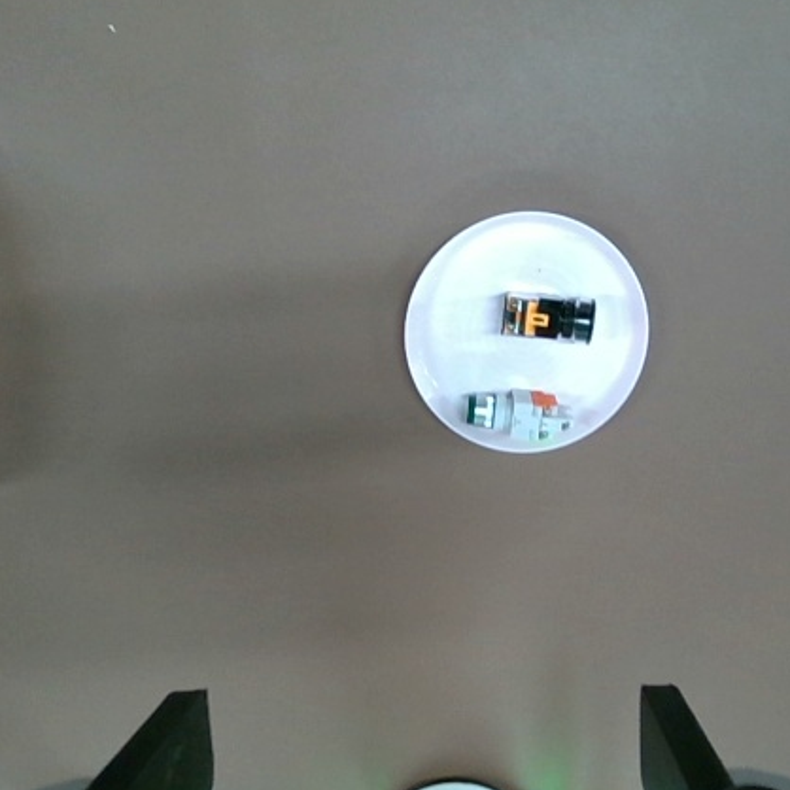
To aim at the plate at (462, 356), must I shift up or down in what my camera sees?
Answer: Camera frame says up.
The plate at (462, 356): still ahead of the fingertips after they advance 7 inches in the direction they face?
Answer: yes
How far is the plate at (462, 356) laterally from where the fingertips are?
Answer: I'd say 0.2 inches right.
